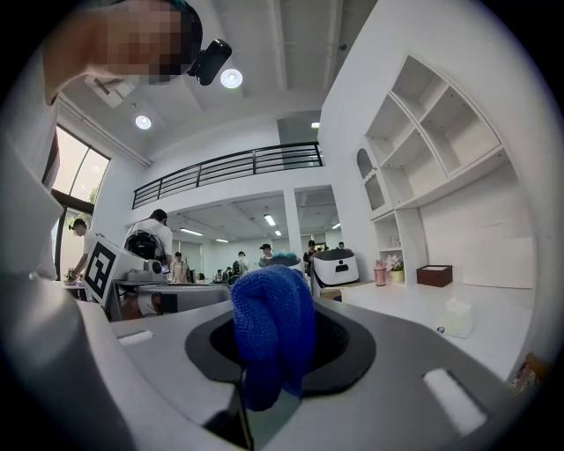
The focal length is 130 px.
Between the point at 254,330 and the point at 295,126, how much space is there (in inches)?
181.08

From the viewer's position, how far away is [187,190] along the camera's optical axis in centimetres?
271.6

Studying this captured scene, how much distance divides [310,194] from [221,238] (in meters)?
3.70

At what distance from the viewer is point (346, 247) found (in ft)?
6.96

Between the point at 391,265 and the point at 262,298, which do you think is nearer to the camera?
the point at 262,298

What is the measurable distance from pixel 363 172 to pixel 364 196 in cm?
21.0

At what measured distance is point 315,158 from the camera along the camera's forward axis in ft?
9.27

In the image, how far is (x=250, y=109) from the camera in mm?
3044

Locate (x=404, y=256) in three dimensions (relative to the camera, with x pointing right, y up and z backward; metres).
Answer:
(0.764, -0.169, -0.645)

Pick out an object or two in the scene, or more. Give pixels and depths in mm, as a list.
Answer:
- cloth [270,339]: 56 mm

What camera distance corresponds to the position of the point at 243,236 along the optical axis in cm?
516.4

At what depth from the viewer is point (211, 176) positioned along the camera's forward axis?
2936 mm

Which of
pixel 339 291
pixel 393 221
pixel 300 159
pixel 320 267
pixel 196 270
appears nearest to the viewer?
pixel 393 221

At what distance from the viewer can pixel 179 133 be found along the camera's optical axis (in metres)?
3.13

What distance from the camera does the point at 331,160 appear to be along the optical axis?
7.219 ft

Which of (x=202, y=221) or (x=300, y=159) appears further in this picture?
(x=202, y=221)

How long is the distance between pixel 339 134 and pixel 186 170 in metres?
3.74

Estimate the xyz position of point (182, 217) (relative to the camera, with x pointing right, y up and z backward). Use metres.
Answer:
(-3.128, 0.394, -3.645)
